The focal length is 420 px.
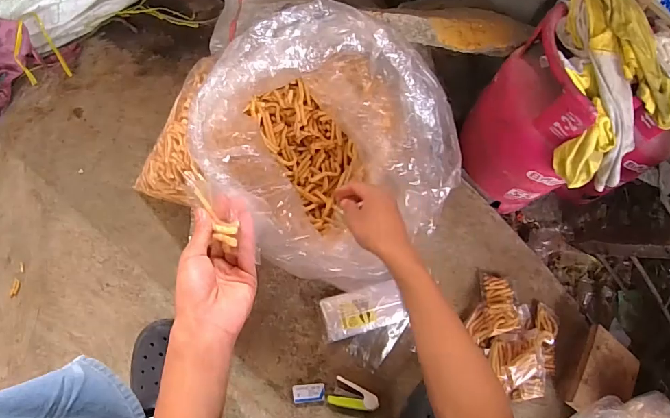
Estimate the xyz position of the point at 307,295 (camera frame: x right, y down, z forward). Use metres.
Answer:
(-0.046, 0.151, 0.728)

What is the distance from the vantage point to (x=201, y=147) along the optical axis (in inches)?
19.96

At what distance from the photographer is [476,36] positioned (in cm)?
64.1

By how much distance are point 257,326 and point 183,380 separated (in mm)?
382

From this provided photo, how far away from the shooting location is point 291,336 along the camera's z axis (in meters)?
0.702

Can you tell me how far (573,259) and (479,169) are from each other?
34.0 cm

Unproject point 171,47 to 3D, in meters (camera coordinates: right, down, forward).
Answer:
(-0.344, -0.370, 0.842)

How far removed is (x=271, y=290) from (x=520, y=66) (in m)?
0.561

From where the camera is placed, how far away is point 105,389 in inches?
16.55

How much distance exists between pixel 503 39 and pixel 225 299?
61.9 centimetres

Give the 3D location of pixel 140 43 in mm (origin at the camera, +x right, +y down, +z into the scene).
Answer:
(-421, -396, 841)

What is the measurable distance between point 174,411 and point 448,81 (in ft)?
2.527

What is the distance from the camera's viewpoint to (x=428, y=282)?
17.54 inches

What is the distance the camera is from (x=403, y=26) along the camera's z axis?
0.627 m

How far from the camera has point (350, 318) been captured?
702mm

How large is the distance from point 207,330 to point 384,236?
0.238 metres

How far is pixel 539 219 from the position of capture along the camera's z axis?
90.3cm

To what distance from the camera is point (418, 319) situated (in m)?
0.437
